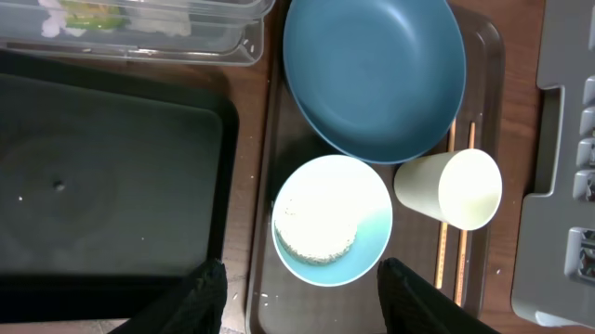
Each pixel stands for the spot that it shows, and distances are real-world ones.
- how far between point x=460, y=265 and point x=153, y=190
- 14.4 inches
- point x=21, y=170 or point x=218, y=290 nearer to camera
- Point x=218, y=290
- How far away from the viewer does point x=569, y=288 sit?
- 14.1 inches
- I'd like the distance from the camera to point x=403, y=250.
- 14.0 inches
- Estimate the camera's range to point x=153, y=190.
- 10.5 inches
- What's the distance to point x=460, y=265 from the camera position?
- 15.0 inches
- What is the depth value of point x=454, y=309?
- 2.4 inches
